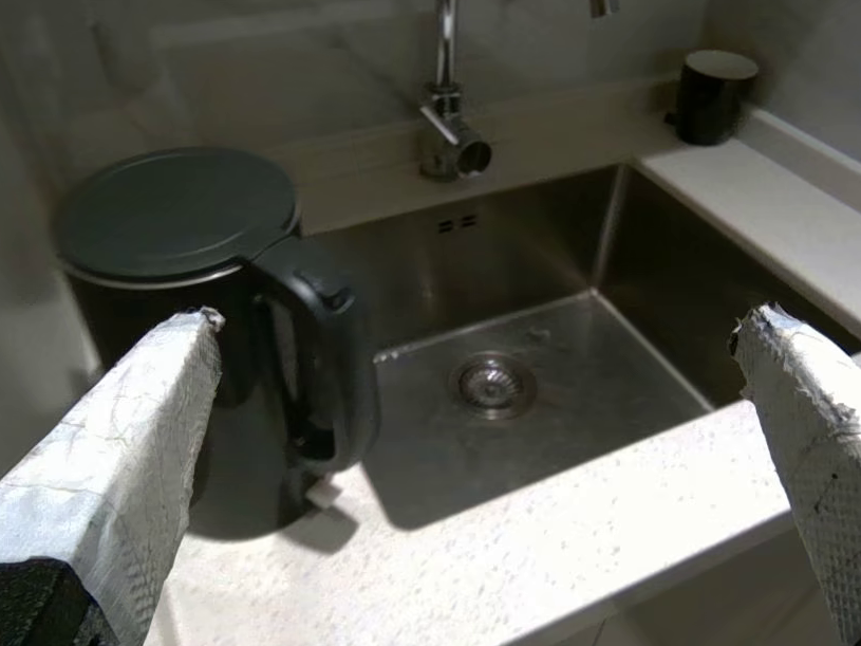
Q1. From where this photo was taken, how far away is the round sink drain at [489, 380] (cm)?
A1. 90.8 cm

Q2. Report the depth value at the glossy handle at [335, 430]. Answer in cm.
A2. 38.4 cm

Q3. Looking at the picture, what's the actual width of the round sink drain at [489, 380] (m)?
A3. 0.111 m

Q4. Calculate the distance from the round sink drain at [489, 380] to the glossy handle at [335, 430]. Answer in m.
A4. 0.543 m

